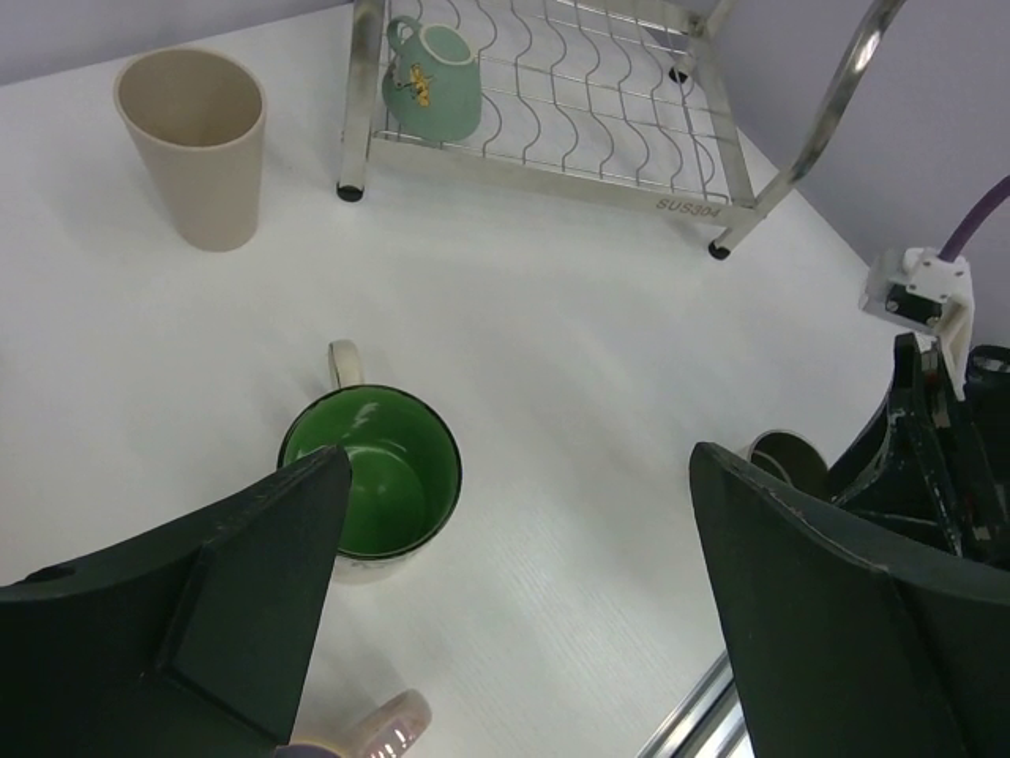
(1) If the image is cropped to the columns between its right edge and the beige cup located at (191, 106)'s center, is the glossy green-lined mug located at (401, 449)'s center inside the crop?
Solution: yes
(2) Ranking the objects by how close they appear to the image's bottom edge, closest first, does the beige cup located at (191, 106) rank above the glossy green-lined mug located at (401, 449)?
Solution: no
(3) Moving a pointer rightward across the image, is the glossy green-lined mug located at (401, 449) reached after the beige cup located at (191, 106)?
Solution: yes
